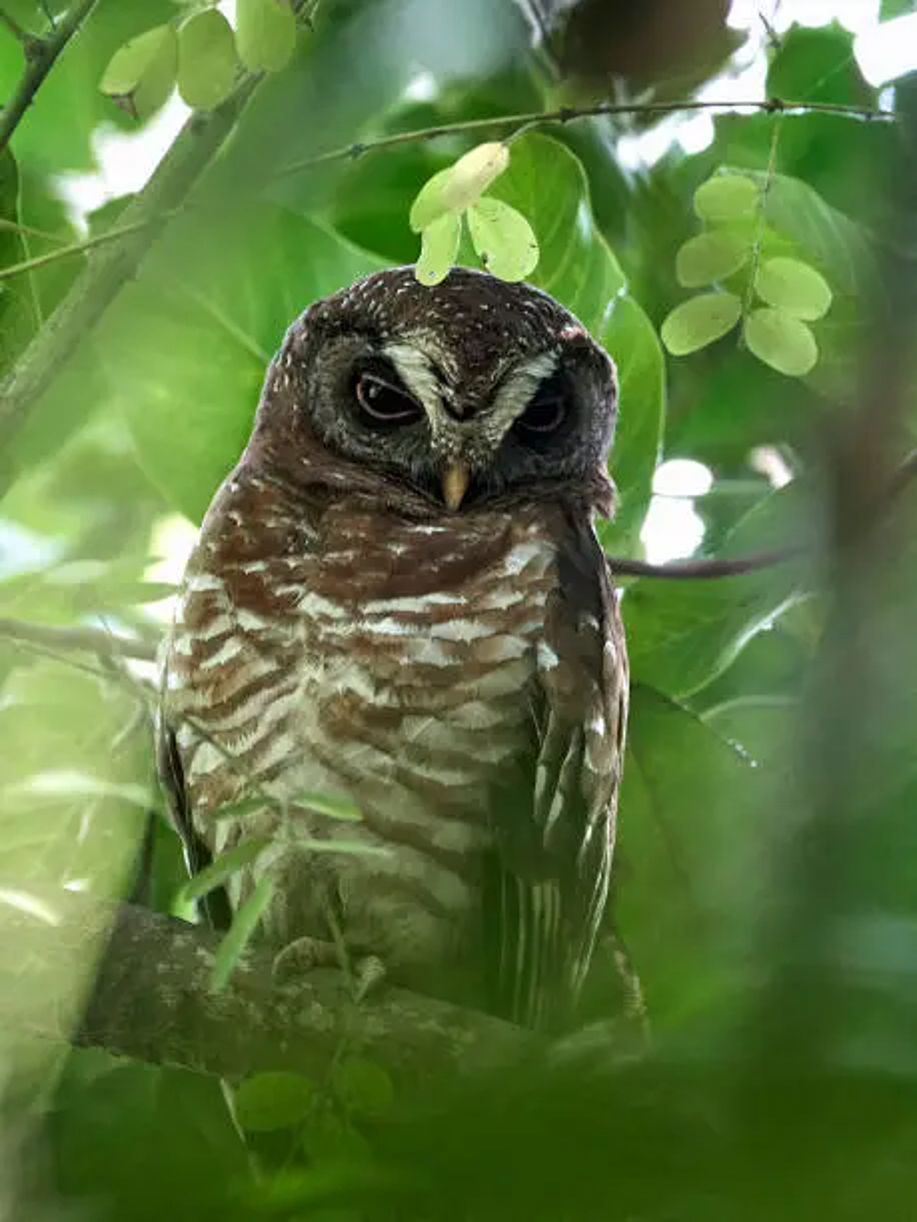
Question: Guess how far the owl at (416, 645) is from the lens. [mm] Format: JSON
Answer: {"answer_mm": 920}

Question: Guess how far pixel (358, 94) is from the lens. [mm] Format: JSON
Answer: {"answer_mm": 638}

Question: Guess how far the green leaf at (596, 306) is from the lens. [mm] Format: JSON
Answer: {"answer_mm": 1004}

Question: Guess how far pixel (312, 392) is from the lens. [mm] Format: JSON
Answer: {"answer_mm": 1055}

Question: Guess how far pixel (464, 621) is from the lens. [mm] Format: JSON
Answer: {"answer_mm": 929}

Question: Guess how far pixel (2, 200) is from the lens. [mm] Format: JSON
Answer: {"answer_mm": 784}

